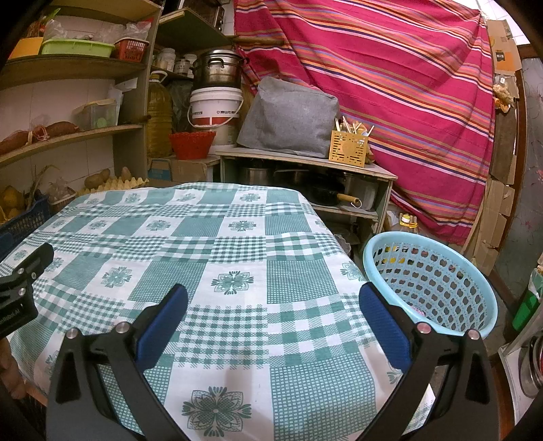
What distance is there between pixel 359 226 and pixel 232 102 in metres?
0.96

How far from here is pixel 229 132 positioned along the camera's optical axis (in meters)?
1.04

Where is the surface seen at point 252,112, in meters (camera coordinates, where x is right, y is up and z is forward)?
(-0.101, 0.555, 0.951)

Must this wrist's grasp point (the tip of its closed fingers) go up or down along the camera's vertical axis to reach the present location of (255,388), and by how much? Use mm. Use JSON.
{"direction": "down", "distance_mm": 88}

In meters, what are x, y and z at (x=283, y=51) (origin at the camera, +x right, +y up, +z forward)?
(0.068, 1.008, 0.920)

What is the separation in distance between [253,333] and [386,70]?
4.439 ft

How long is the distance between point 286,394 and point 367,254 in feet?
0.67

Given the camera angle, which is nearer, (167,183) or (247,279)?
(247,279)

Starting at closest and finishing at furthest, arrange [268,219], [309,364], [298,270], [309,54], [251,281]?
[309,364] → [251,281] → [298,270] → [268,219] → [309,54]

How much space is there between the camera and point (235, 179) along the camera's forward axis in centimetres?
100.1

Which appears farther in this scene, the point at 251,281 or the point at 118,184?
the point at 118,184

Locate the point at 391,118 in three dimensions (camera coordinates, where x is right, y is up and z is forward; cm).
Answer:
(66.3, 58.0, 91.6)

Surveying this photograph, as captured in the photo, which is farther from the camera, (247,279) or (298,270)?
(298,270)

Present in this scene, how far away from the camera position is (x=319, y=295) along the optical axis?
0.22m

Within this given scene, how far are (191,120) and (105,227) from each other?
89.1 centimetres

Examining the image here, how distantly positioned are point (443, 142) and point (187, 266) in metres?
1.41

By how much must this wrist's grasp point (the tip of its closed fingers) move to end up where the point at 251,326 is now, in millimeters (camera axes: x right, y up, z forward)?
(-21, -61, 50)

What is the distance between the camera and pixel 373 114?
93.2 centimetres

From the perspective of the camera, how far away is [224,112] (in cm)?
96.6

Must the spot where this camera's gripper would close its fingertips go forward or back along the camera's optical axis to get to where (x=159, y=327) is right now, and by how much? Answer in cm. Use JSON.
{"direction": "back", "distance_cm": 5.6}

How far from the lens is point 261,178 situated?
38.85 inches

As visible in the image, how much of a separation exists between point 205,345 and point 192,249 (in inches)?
6.62

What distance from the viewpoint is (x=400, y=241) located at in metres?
0.34

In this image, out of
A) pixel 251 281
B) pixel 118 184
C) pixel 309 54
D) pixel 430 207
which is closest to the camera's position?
pixel 251 281

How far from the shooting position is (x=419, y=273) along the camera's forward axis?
0.34 metres

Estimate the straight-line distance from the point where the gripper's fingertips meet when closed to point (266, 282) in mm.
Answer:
115

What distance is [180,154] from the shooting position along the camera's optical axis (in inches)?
33.53
